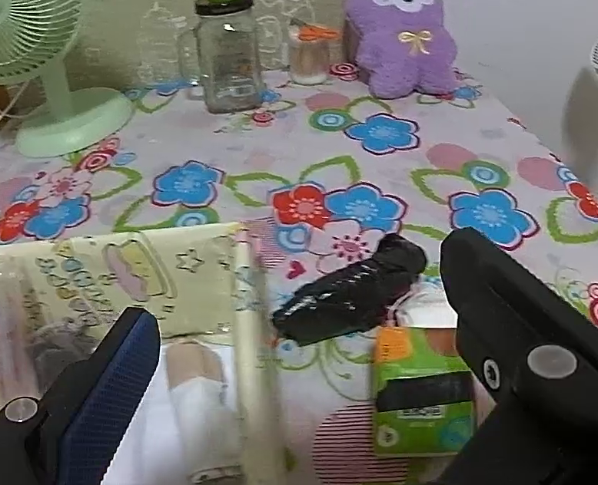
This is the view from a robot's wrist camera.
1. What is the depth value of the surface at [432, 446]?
22.3 centimetres
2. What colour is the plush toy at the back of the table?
The plush toy is purple.
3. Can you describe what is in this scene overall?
A gripper with two dark jaws reaches over a table covered in a bright floral cloth. Nearby are an open cream box with printed cartoons, a black plastic-wrapped bundle and a green and orange packet. Farther back are a pale green fan, glass jars and a purple plush toy.
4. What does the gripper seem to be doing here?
It may be getting ready to pick up one of the items on the table, perhaps to put it in the open box.
